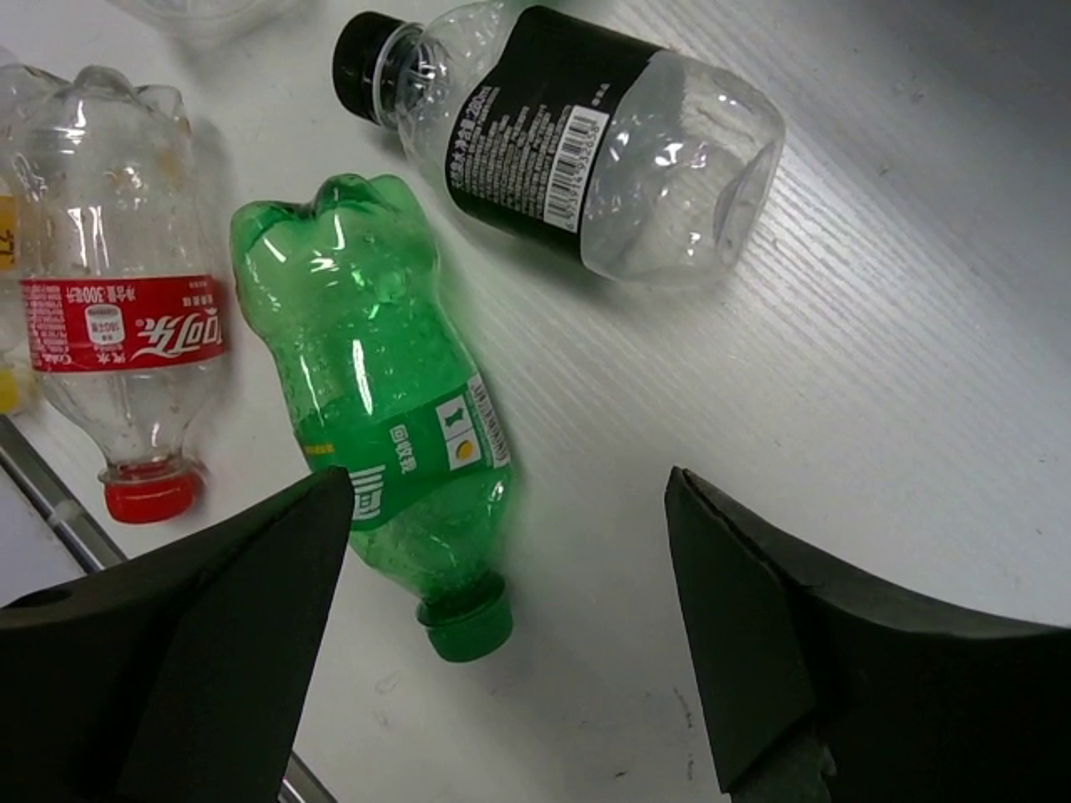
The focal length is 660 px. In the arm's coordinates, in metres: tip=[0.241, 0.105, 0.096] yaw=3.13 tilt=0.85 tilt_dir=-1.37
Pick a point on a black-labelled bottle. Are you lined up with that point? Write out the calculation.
Black-labelled bottle: pixel (589, 141)
Where the gripper would land if lowered straight down: (574, 443)
Offset right in the image ≈ 0.014 m
Offset up in the image ≈ 0.082 m
Image right, in the arm's axes = (cos(yaw), sin(yaw)) = (cos(3.13), sin(3.13)) = (-1.000, 0.012)
Image up, in the arm's axes = (-sin(yaw), cos(yaw)) = (-0.012, -1.000)
Move = offset right × image right + offset up × image up = 0.014 × (-1.000, 0.012) + 0.082 × (-0.012, -1.000) = (-0.015, -0.082) m
Goal = tip + move = (0.241, 0.105) + (-0.015, -0.082) = (0.226, 0.023) m
Length of the move = √((-0.015)² + (-0.082)²) = 0.083 m
Lined up (within 0.02 m)? 0.083 ≥ 0.02, so no
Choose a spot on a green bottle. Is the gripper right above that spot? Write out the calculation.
Green bottle: pixel (337, 271)
Where the gripper would land if lowered straight down: (574, 443)
Offset right in the image ≈ -0.056 m
Offset up in the image ≈ 0.052 m
Image right, in the arm's axes = (cos(yaw), sin(yaw)) = (cos(3.13), sin(3.13)) = (-1.000, 0.012)
Image up, in the arm's axes = (-sin(yaw), cos(yaw)) = (-0.012, -1.000)
Move = offset right × image right + offset up × image up = -0.056 × (-1.000, 0.012) + 0.052 × (-0.012, -1.000) = (0.055, -0.053) m
Goal = tip + move = (0.241, 0.105) + (0.055, -0.053) = (0.296, 0.052) m
Length of the move = √(0.055² + (-0.053)²) = 0.076 m
Lined up (within 0.02 m)? 0.076 ≥ 0.02, so no
